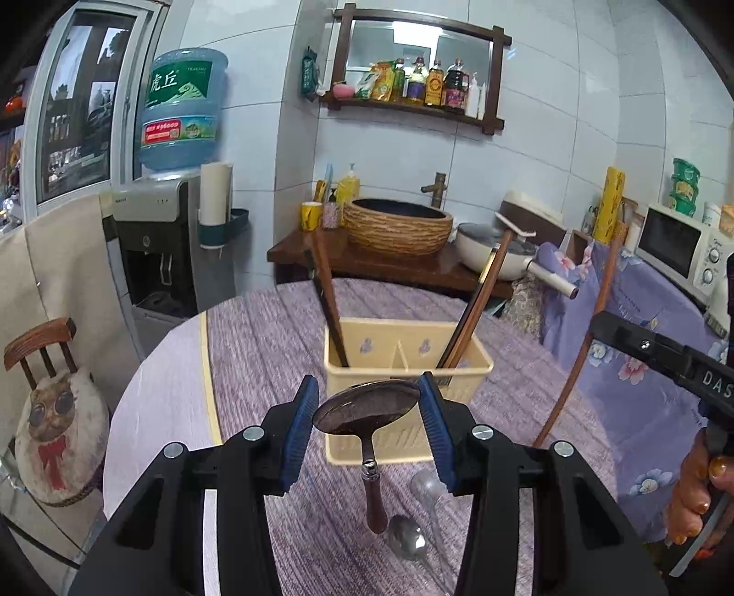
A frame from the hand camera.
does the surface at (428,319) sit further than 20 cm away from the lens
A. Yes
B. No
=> A.
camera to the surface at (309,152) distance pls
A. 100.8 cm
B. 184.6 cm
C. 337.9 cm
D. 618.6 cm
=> A.
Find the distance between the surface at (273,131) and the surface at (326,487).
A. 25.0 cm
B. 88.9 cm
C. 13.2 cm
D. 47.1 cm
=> B.
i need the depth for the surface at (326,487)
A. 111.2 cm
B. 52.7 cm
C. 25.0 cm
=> C.
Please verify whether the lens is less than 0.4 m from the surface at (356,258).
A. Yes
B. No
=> B.
